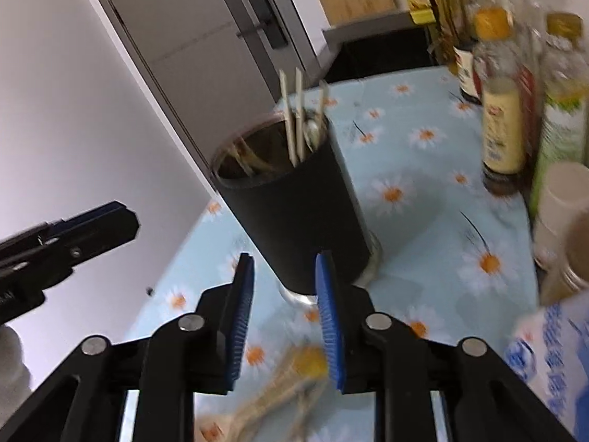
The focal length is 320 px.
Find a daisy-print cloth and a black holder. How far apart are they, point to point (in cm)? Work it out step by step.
Daisy-print cloth: at (455, 272), depth: about 26.7 cm
Black holder: at (296, 213), depth: about 23.5 cm
Difference in the image plane: about 16.8 cm
Depth difference = 26.7 - 23.5 = 3.2 cm
Straight-line distance = sqrt(difference in the image plane^2 + depth difference^2) = sqrt(16.8^2 + 3.2^2) = 17.1 cm
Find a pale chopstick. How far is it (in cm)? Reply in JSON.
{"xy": [290, 133], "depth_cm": 28.1}
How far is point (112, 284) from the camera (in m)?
1.397
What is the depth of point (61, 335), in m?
1.089
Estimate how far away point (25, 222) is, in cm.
103.6
